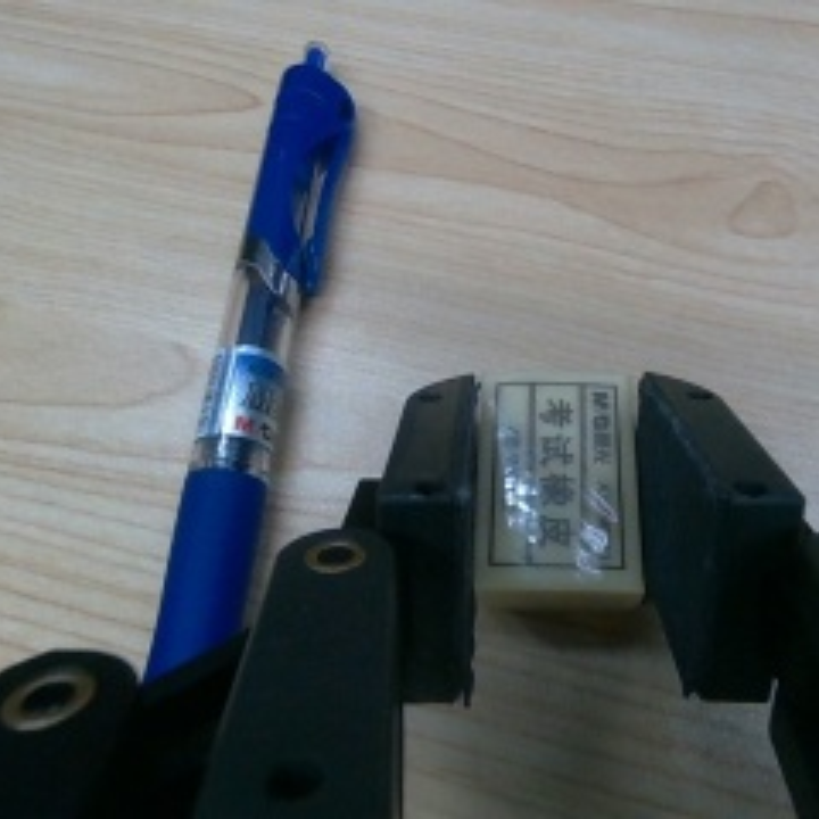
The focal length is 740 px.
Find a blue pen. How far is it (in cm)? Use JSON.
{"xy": [312, 127], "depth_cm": 13.8}
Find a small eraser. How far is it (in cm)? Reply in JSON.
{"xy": [557, 506], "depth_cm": 8.4}
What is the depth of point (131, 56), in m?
0.164
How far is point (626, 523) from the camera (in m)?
0.084
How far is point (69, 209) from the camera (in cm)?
14.4
